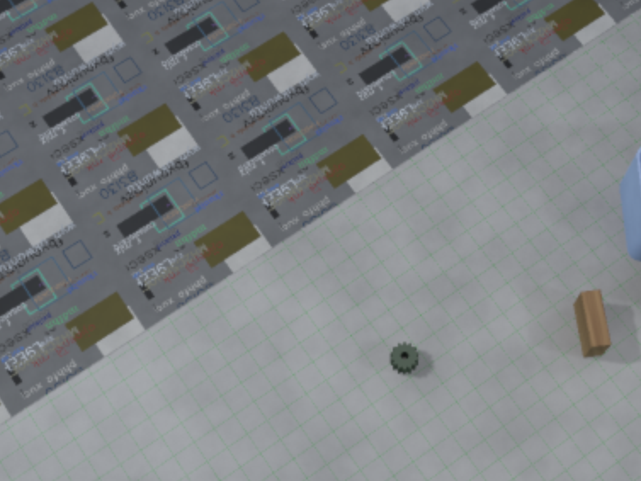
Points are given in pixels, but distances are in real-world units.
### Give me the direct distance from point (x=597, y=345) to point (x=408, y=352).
~16cm

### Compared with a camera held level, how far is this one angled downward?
~69°

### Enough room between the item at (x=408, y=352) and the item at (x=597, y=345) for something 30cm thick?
No

